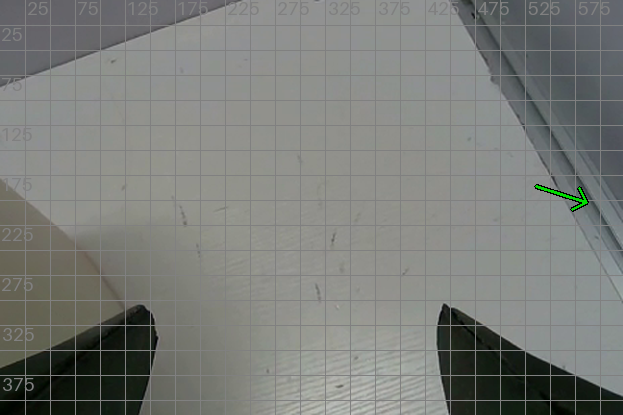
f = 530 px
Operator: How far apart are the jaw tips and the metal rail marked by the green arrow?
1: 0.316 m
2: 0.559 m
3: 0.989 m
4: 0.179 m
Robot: 1
